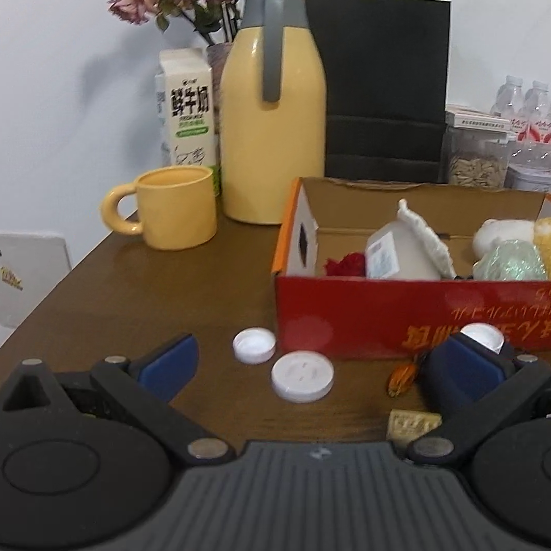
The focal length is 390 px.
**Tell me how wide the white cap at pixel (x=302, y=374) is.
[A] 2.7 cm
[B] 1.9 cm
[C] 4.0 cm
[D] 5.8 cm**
C

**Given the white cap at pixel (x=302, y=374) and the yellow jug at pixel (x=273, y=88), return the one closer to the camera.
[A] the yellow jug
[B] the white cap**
B

